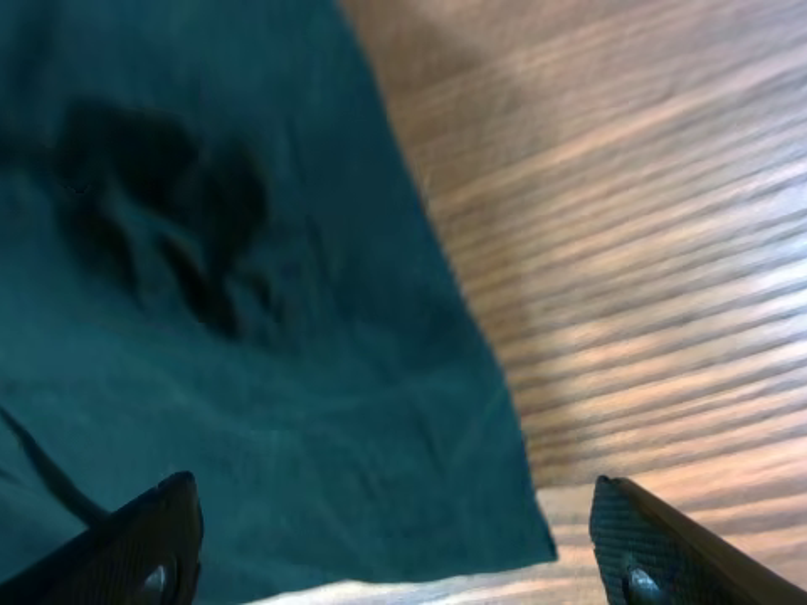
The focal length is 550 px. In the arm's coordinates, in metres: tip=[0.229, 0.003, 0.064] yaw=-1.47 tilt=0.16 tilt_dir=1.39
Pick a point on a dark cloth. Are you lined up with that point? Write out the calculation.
Dark cloth: pixel (165, 279)
Spot straight below the gripper: (447, 327)
Error right in the image ~ -0.088 m
Error up in the image ~ 0.010 m
Image right, in the arm's axes = (cos(yaw), sin(yaw)) = (cos(-1.47), sin(-1.47)) = (0.101, -0.995)
Image up, in the arm's axes = (-sin(yaw), cos(yaw)) = (0.995, 0.101)
Move = error right * image right + error up * image up = -0.088 * (0.101, -0.995) + 0.010 * (0.995, 0.101) = (0.001, 0.089) m
New position = tip + move = (0.229, 0.003) + (0.001, 0.089) = (0.230, 0.092) m
Distance to move = sqrt(0.001**2 + 0.089**2) = 0.089 m
Lined up (within 0.02 m)? 0.089 >= 0.02, so no
